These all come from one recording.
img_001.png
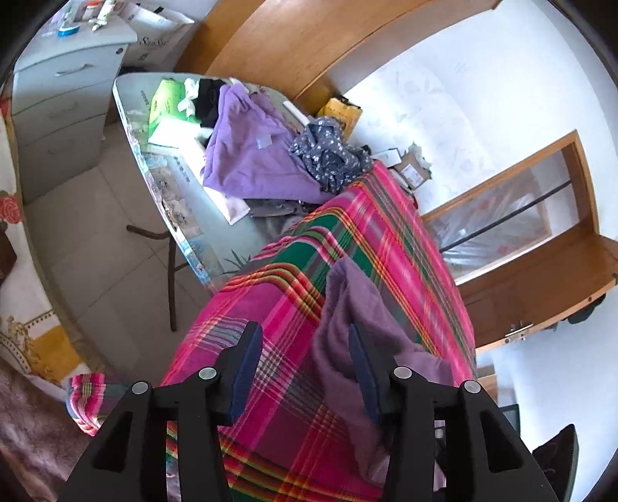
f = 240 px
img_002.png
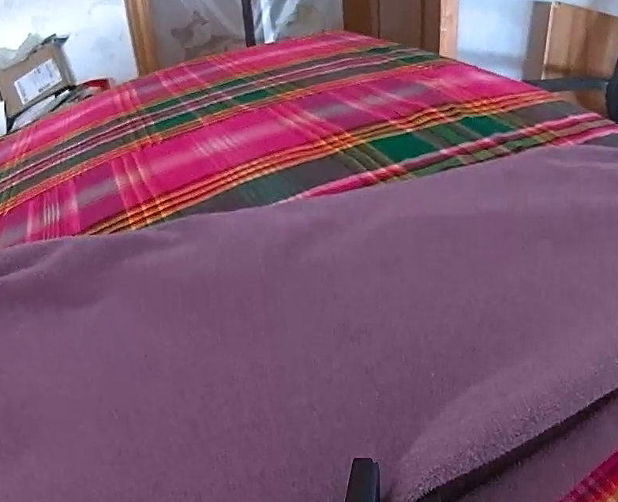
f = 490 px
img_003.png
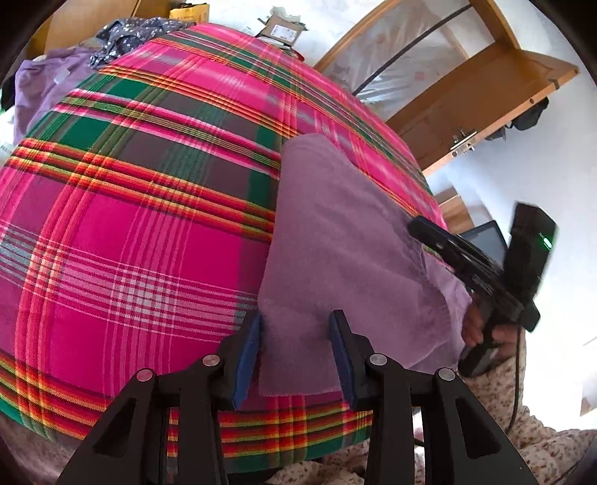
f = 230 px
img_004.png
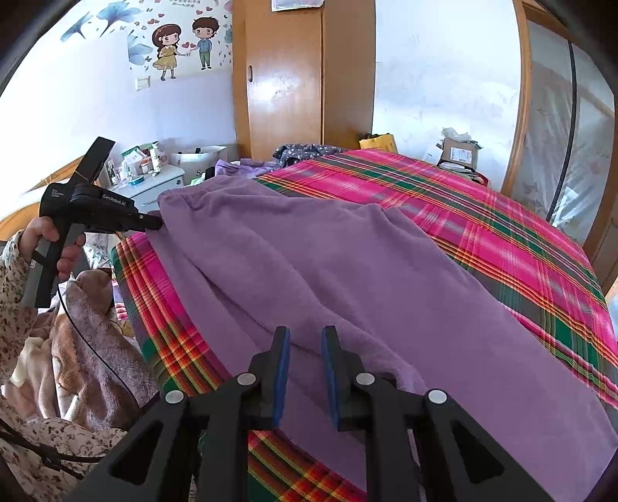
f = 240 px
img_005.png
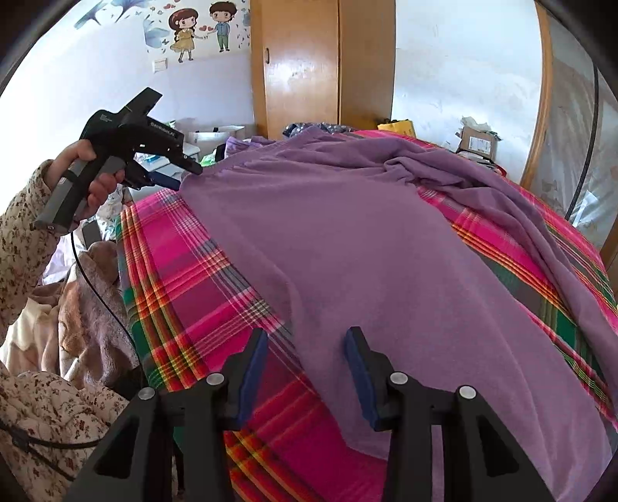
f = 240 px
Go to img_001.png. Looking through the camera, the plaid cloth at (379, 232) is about 37.5 cm away.
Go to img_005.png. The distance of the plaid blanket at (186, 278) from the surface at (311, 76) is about 123.5 cm.
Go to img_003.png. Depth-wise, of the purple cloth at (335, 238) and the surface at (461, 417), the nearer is the surface at (461, 417).
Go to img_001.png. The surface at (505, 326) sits 96.1 cm from the camera.
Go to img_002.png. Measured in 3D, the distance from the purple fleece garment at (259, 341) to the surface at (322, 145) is 20.7 cm.
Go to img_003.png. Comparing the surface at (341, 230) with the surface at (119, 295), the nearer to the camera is the surface at (119, 295).
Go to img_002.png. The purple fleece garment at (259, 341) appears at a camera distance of 17.0 cm.
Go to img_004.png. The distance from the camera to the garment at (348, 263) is 20.4 cm.
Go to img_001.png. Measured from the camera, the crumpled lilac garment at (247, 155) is 34.8 cm away.
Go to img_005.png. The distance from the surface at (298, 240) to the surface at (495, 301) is 18.4 cm.
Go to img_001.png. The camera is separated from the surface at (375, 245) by 34.5 cm.
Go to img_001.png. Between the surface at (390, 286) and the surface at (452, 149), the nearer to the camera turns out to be the surface at (390, 286).
